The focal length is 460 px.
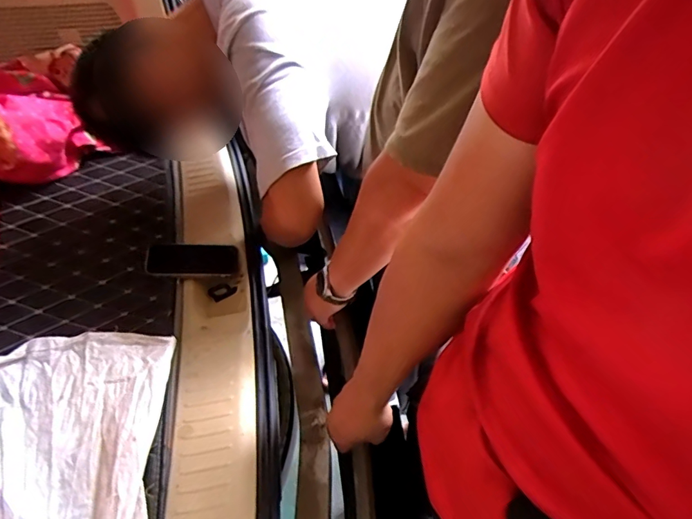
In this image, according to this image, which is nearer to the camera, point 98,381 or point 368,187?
point 368,187

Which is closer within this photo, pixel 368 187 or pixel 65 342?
pixel 368 187

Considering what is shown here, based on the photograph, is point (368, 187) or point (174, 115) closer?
point (368, 187)

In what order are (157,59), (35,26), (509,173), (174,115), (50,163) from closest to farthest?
(509,173), (157,59), (174,115), (50,163), (35,26)

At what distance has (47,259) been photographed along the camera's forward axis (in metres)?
0.765

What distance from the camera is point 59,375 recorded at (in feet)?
1.970

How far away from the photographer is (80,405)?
579 mm

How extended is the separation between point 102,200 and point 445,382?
766 mm

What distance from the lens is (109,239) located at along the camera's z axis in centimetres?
81.9

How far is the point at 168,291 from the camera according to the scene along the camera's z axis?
0.743 m

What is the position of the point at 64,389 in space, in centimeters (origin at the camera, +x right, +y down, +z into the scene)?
(-36.3, 16.8, 59.0)

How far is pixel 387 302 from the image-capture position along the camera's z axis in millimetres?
454

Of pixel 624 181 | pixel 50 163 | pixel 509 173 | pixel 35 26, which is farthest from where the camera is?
pixel 35 26

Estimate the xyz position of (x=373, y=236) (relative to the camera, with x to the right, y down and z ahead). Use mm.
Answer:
(34, -27, 567)

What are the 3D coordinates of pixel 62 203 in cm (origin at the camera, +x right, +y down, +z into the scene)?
(-52.4, -10.3, 86.0)

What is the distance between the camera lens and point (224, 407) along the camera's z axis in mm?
620

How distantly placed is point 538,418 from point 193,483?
435 mm

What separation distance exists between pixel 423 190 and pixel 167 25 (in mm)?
465

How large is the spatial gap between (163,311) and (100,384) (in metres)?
0.144

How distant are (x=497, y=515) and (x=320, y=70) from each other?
627mm

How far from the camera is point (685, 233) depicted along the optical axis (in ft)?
0.552

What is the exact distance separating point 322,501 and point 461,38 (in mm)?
628

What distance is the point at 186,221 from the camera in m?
0.860
